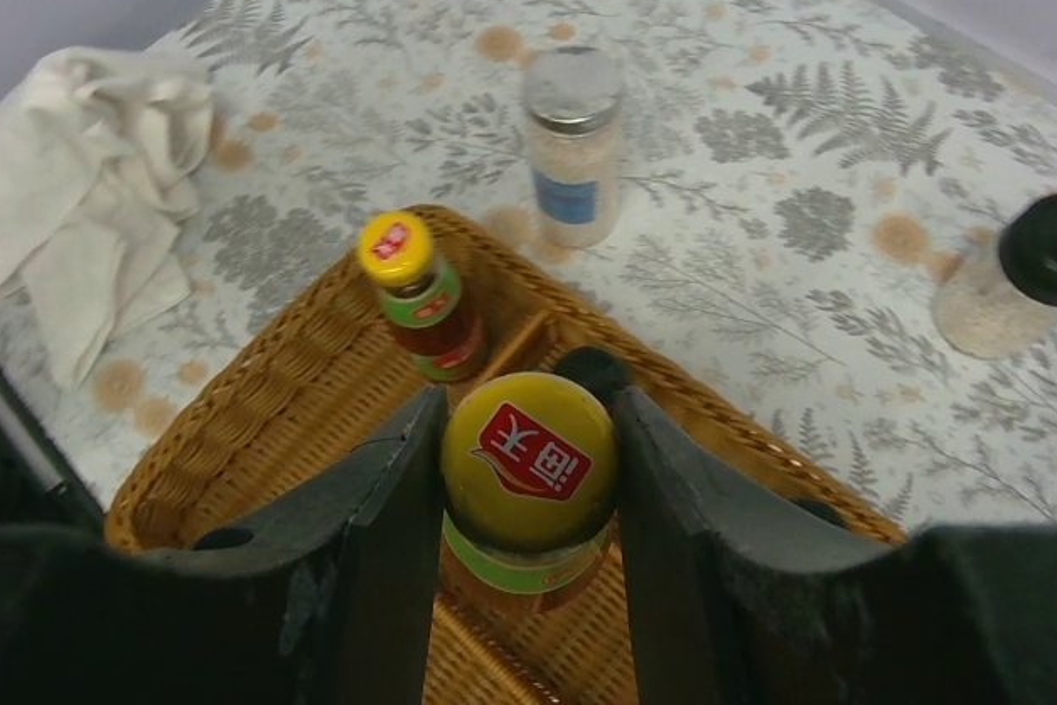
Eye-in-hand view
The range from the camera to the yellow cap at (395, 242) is 33 centimeters.
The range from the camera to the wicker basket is 50 centimeters.
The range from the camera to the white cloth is 52 centimeters.
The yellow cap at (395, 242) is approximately 3 centimeters in width.
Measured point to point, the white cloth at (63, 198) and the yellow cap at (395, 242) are 35 centimeters apart.
